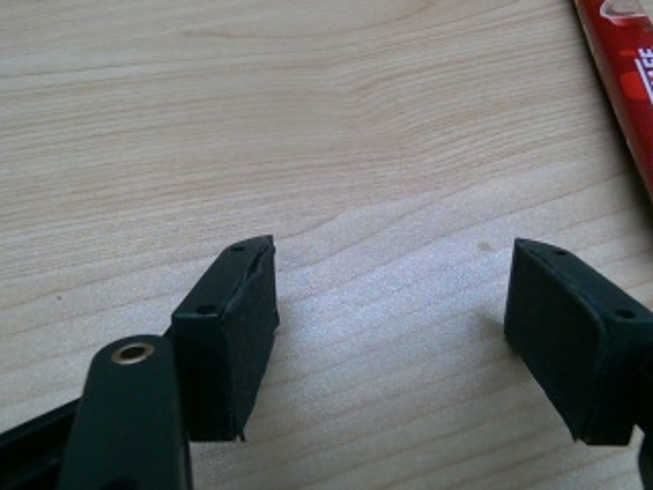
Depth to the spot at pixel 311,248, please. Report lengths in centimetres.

The camera is 12.0 cm from the spot at pixel 311,248.

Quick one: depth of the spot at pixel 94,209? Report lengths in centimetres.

Depth: 12.9 cm.

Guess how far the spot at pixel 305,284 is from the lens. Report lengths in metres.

0.114 m from the camera.

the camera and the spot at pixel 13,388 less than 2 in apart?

Nope.

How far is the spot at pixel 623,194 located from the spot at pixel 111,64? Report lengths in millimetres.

It comes to 175 mm.

